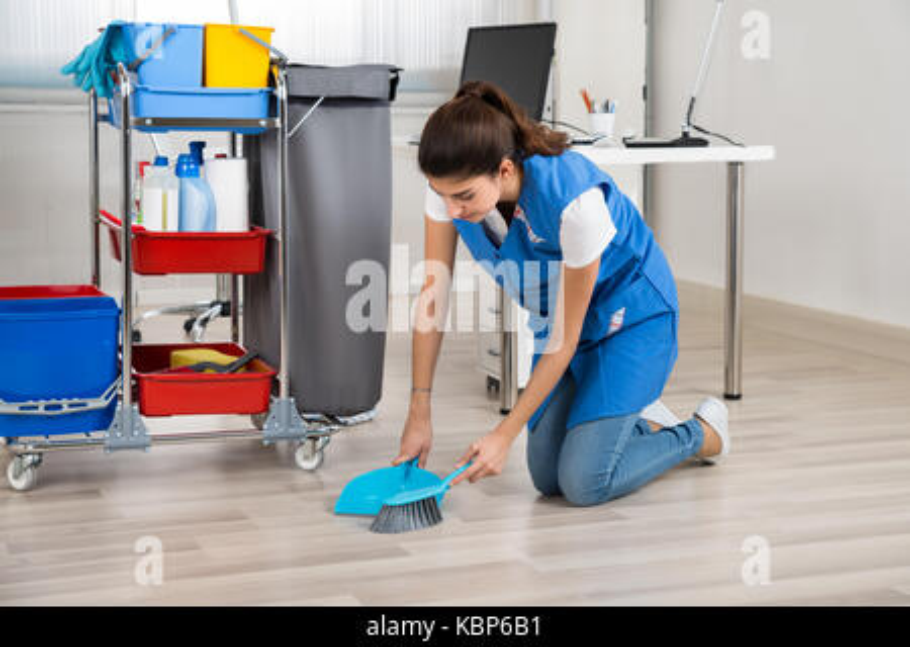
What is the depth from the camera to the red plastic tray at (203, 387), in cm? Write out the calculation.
Edges: (132, 378), (276, 374)
True size across the line of sight: about 27.9 cm
Size in pixels = sqrt((276 - 132)^2 + (378 - 374)^2) = 144 px
Focal length: about 1260 px
Depth = focal length * true size / size in pixels = 1260 * 27.9 / 144 = 244.1 cm
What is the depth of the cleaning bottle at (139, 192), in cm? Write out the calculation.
Edges: (143, 160), (135, 223)
True size across the line of sight: about 12.1 cm
Size in pixels = sqrt((143 - 135)^2 + (223 - 160)^2) = 64 px
Depth = focal length * true size / size in pixels = 1260 * 12.1 / 64 = 238.2 cm
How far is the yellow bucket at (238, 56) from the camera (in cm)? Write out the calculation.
Edges: (202, 56), (271, 56)
True size across the line of sight: about 13.0 cm
Size in pixels = 271 - 202 = 69 px
Depth = focal length * true size / size in pixels = 1260 * 13.0 / 69 = 237.4 cm
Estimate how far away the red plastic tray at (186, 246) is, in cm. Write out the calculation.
Edges: (99, 216), (272, 236)
True size across the line of sight: about 33.0 cm
Size in pixels = sqrt((272 - 99)^2 + (236 - 216)^2) = 174 px
Depth = focal length * true size / size in pixels = 1260 * 33.0 / 174 = 239.0 cm
